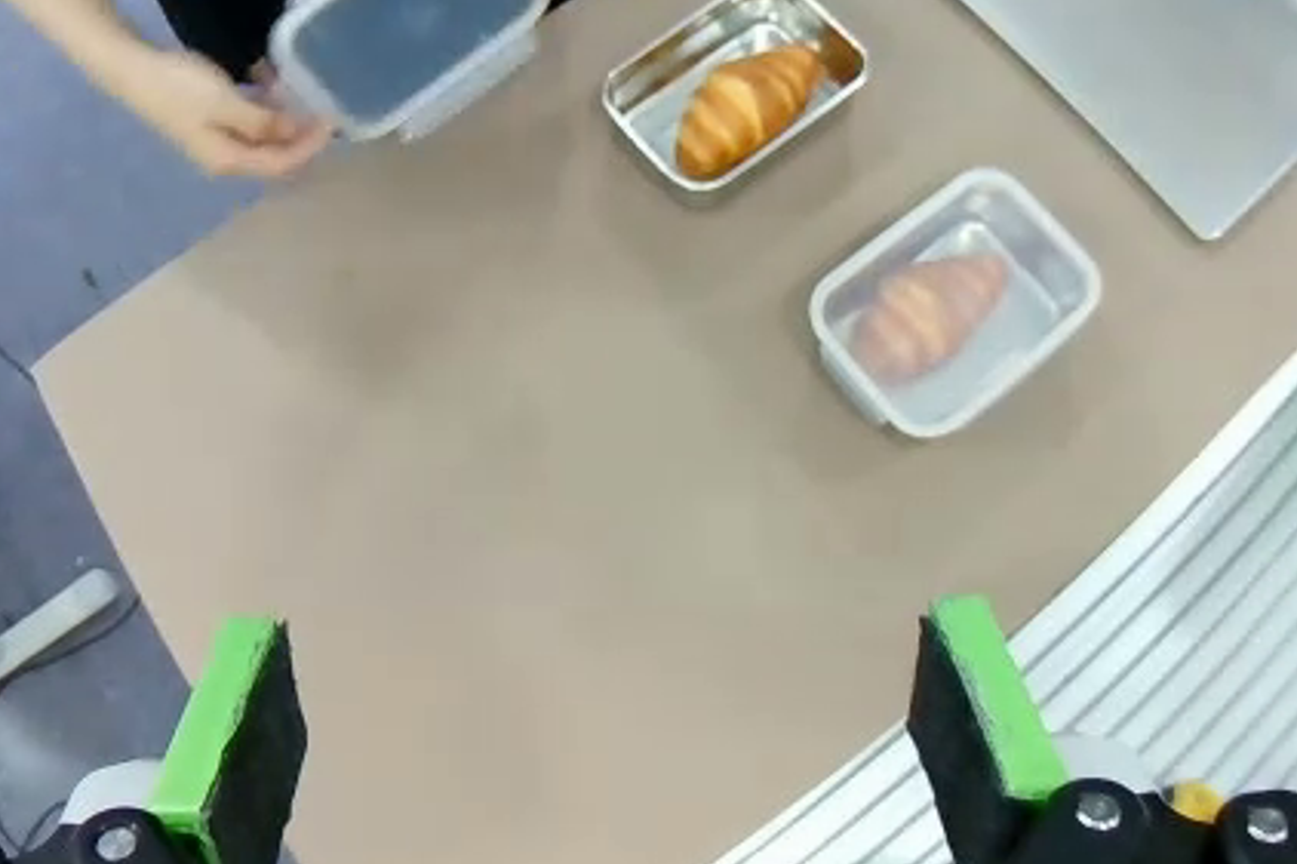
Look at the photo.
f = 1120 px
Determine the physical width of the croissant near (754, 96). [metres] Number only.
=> 0.067
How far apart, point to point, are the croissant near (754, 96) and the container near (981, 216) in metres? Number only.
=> 0.190
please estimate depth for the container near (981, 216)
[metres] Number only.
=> 0.787
